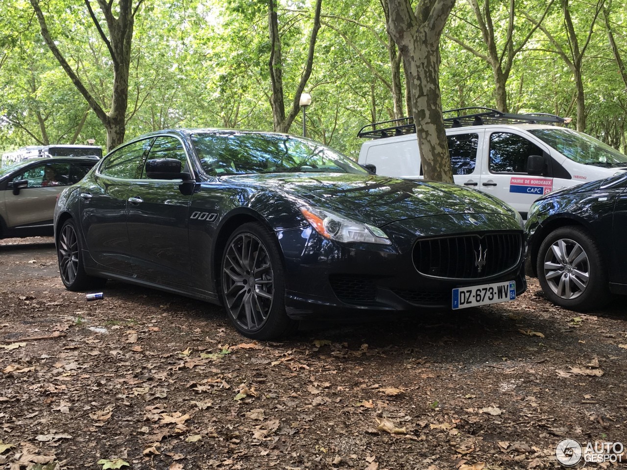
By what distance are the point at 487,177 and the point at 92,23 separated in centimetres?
1731

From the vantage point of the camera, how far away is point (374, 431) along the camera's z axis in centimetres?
300

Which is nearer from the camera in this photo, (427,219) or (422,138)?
(427,219)

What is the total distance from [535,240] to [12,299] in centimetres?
510

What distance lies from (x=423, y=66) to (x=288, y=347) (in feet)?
17.5

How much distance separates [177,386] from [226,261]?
1.21 m

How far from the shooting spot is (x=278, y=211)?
4305 mm

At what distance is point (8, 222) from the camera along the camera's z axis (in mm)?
11766

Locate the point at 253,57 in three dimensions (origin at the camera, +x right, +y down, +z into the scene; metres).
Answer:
(-1.38, -4.07, 14.74)

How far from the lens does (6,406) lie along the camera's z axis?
3.36 m

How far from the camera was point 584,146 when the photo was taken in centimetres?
933

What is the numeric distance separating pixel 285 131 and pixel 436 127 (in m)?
6.78

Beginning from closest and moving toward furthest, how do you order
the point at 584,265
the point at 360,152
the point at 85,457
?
the point at 85,457
the point at 584,265
the point at 360,152

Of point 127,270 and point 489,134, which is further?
point 489,134

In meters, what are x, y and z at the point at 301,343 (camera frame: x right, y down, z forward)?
(-0.09, 0.76, 4.48)

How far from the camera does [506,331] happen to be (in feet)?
15.6

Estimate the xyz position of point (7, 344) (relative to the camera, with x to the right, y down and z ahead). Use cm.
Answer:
(-216, 78, 457)

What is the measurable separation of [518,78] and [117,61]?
22.1 m

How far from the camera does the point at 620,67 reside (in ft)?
74.8

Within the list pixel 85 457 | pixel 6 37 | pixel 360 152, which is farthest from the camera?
pixel 6 37

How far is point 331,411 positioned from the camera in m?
3.26

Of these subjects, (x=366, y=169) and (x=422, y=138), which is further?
(x=422, y=138)

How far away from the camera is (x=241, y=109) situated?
43938 millimetres
